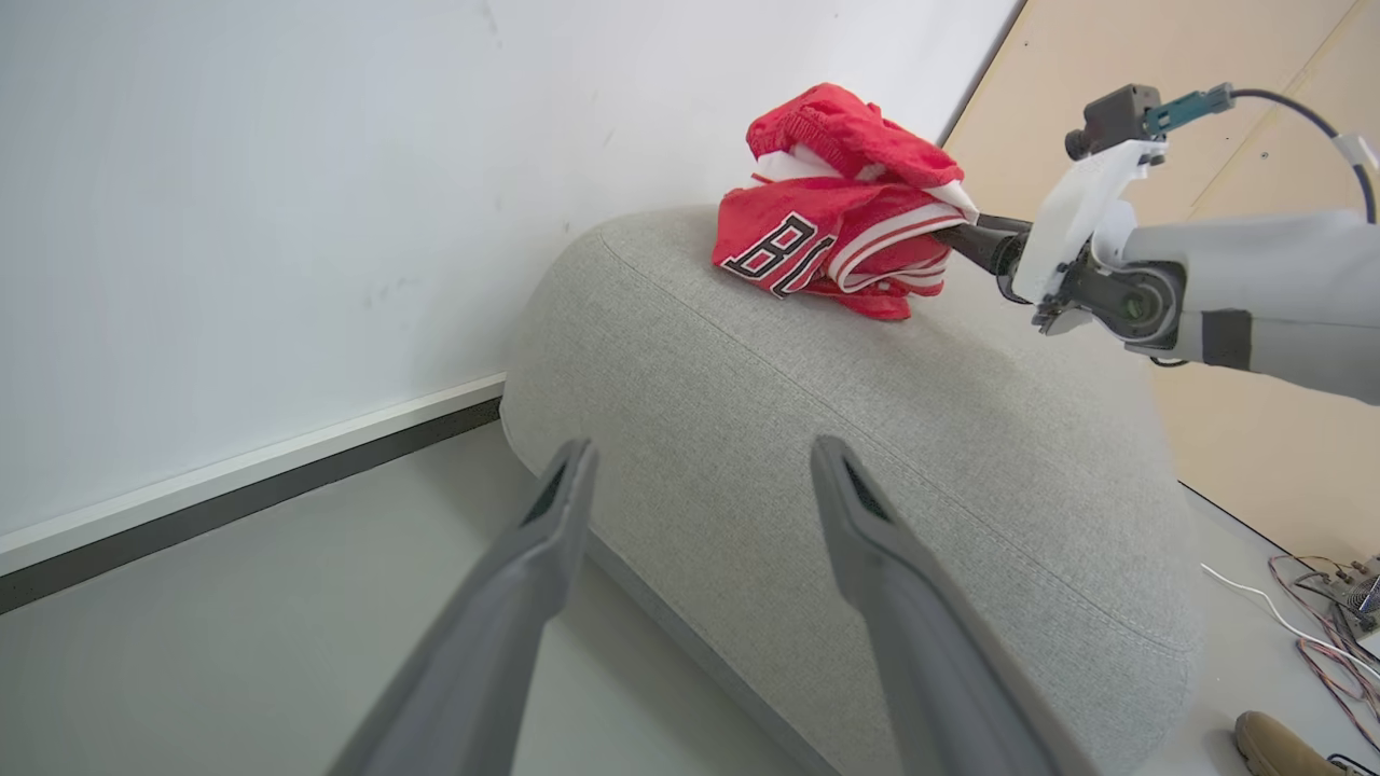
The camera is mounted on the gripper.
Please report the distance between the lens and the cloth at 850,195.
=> 0.336 m
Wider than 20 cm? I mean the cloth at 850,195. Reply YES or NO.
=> NO
